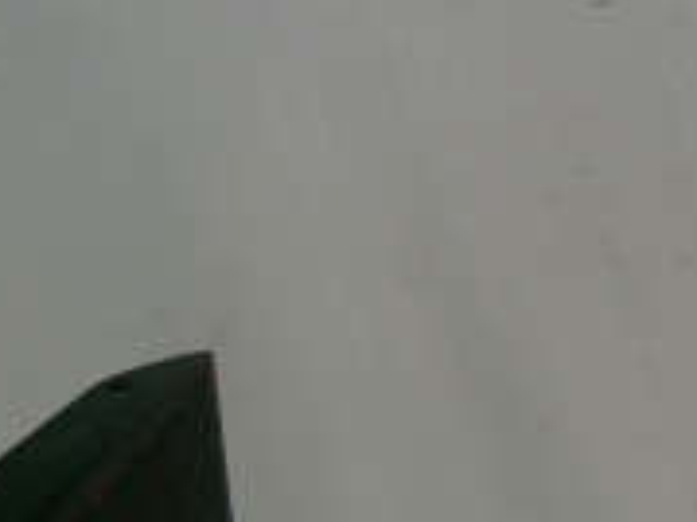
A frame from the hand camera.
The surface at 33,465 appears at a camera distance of 3.0 in.
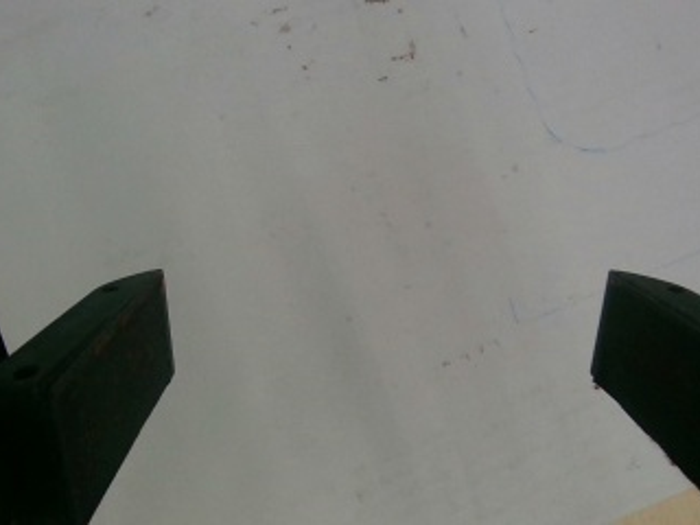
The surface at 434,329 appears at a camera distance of 10.0 in.
